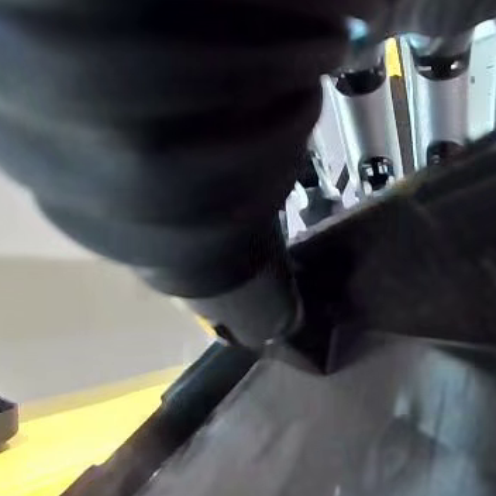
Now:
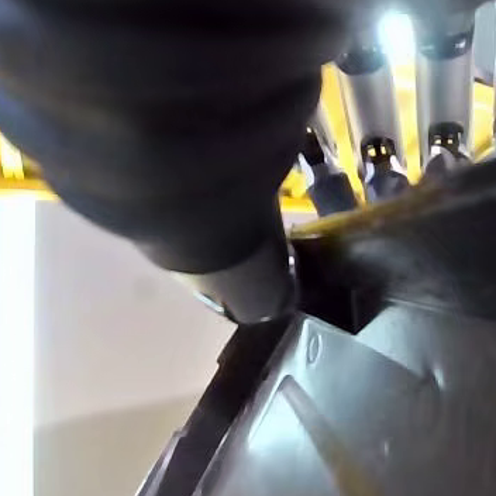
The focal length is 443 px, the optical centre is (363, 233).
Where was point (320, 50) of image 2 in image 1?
on the gripper
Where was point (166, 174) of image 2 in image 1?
on the gripper
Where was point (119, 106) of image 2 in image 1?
on the gripper
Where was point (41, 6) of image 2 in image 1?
on the gripper
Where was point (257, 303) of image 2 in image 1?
on the gripper
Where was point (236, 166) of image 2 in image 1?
on the gripper
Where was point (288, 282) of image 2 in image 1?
on the gripper
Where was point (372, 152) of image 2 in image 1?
on the gripper
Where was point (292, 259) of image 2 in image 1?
on the gripper
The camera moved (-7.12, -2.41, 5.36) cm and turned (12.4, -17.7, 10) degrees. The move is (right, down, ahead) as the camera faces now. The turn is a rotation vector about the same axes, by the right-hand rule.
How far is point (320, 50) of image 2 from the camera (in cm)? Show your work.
Match in image 1: it moves with the camera, so can't triangulate
Depth by eye ≈ 7.4 cm
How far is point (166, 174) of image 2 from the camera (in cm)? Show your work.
Match in image 1: it moves with the camera, so can't triangulate
Depth by eye ≈ 6.7 cm
